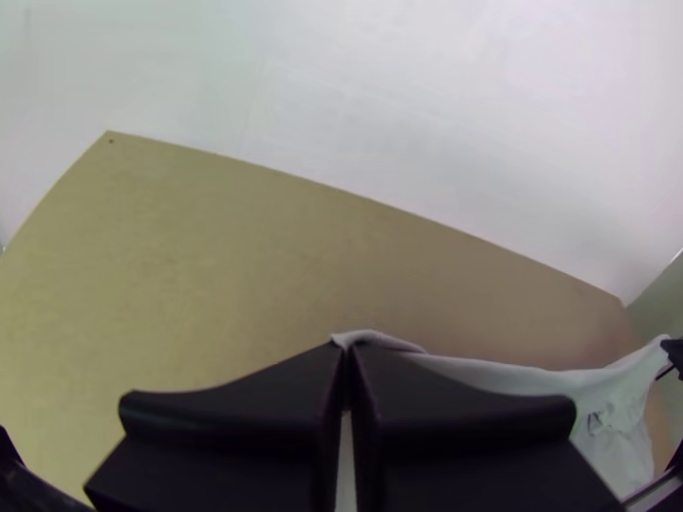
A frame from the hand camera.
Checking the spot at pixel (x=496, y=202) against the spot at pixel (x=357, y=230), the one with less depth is the spot at pixel (x=357, y=230).
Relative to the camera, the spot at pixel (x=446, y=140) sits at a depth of 0.423 metres.
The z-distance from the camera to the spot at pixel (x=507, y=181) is 0.473 metres.
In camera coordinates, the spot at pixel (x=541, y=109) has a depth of 0.381 metres.
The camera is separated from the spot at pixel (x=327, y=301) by 0.313 metres.
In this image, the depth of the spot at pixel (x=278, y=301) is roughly 0.292 metres.
